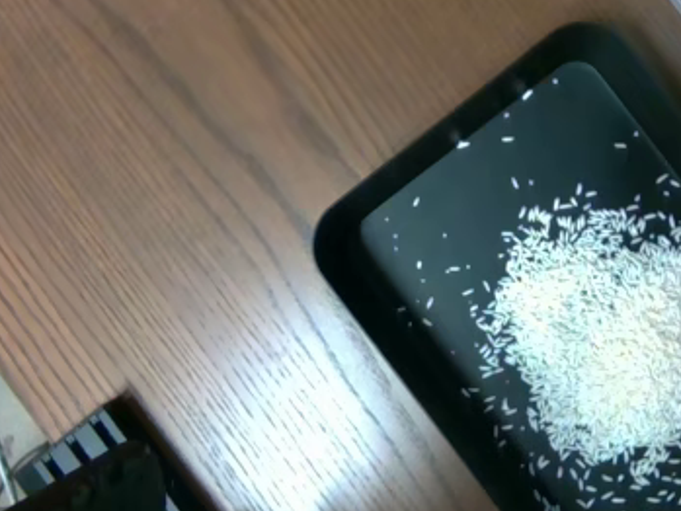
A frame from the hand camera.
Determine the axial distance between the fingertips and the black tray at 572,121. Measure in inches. 10.5
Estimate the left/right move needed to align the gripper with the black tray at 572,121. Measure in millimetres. 78 right
